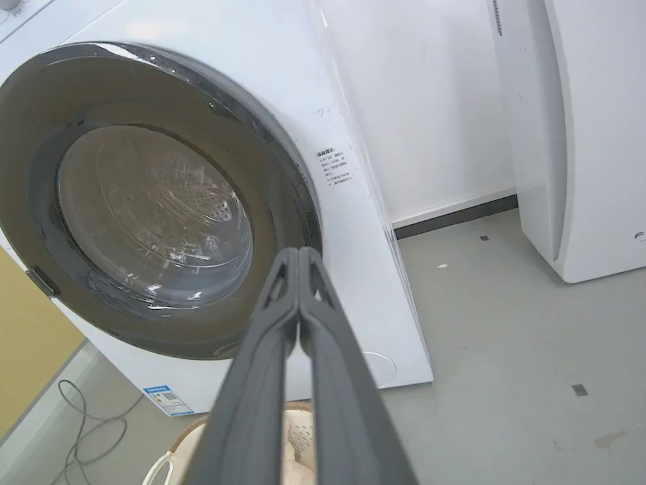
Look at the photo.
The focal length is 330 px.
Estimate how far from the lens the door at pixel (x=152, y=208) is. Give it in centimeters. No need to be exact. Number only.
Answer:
50
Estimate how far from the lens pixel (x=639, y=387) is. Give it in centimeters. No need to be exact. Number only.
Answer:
52
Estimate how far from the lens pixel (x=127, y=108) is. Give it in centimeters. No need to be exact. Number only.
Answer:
35
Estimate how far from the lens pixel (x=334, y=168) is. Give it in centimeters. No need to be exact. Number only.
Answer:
40
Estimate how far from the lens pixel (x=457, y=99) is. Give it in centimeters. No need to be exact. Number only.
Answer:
83
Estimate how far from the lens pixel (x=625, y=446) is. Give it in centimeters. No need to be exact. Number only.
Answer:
47
